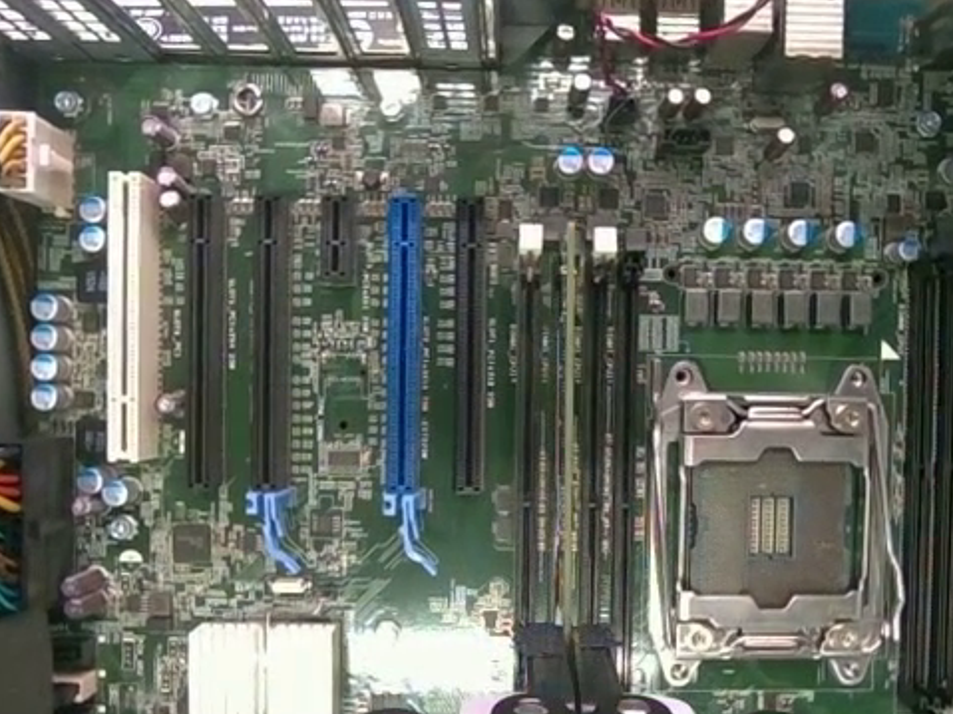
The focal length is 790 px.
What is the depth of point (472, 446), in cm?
24.7
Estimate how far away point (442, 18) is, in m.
0.215
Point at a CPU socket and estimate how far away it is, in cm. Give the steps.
Position in the image: (766, 528)
Opposite edges: (773, 394), (773, 657)
Size in the image = 657 - 394 = 263 px
True size ≈ 8.4 cm
Distance = focal length · true size / size in the image = 790 · 8.4 / 263 = 25.2 cm
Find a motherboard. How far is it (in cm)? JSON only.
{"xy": [426, 372], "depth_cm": 24.8}
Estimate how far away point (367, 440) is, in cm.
24.8
